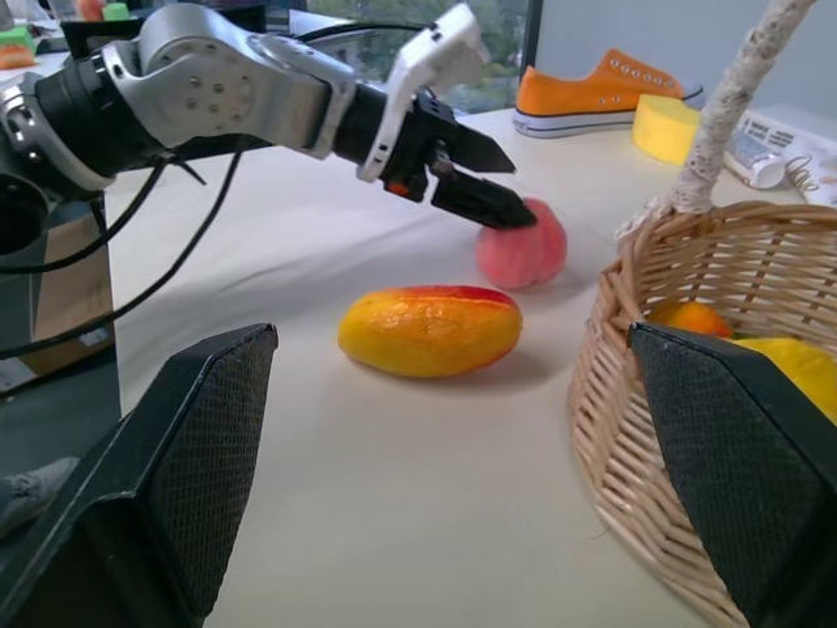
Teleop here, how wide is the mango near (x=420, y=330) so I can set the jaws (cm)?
Best guess: 5.1 centimetres.
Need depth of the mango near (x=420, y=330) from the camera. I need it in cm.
Depth: 28.0 centimetres.
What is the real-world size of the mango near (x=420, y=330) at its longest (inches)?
It's about 4.0 inches long.
